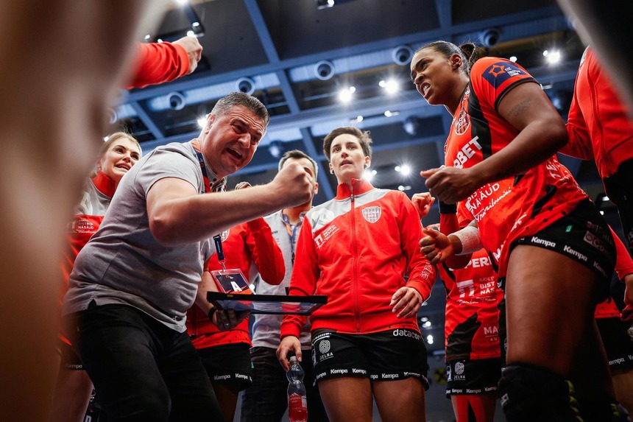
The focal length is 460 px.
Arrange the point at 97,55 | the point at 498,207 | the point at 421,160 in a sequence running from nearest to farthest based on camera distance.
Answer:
1. the point at 97,55
2. the point at 498,207
3. the point at 421,160

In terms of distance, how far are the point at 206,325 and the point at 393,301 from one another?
3.72 ft

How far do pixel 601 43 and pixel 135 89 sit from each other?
259 inches

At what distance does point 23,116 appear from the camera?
0.71 feet

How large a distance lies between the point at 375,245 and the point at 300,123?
434 centimetres

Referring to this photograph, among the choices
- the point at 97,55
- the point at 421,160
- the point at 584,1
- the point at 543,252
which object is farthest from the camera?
the point at 421,160

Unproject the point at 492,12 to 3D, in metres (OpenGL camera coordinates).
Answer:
(1.98, 2.23, -5.18)

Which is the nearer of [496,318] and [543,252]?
[543,252]

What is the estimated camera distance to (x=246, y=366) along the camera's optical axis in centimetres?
256

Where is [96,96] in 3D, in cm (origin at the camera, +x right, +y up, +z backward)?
(-12, 6, -26)

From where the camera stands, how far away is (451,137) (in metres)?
1.93

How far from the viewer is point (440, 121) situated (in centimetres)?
675

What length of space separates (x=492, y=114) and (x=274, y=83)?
16.7 feet

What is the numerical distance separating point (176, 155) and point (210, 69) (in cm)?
464

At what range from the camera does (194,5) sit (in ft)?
18.6

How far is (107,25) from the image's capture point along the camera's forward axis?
0.26 metres

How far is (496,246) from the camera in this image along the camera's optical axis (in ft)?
5.37

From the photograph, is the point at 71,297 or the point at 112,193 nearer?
the point at 71,297

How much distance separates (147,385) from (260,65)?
508 centimetres

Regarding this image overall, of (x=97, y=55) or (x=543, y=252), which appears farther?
(x=543, y=252)

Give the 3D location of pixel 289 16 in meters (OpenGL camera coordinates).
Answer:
(-0.33, 2.36, -5.61)

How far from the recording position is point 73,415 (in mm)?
2117

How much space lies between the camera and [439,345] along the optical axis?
14094 millimetres
